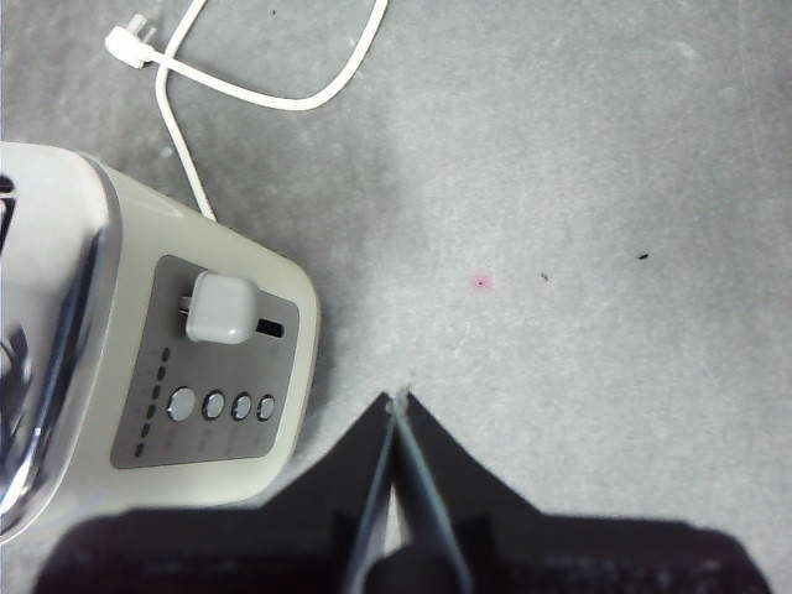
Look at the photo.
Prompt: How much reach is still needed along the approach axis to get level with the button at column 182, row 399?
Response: around 8.8cm

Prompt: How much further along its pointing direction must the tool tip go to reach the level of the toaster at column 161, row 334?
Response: around 8.6cm

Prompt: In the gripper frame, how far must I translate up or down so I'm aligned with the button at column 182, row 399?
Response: 5.3cm down

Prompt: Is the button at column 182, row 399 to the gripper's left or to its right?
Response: left

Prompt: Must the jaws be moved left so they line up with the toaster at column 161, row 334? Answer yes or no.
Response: yes

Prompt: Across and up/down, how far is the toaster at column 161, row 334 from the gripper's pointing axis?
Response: 9.7cm to the left / 2.2cm down

